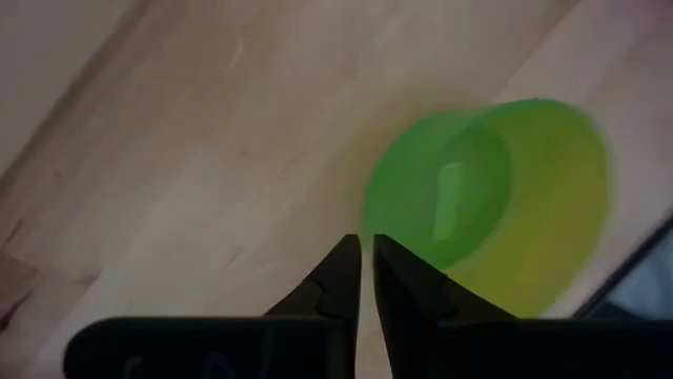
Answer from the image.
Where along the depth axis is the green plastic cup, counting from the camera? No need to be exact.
19cm
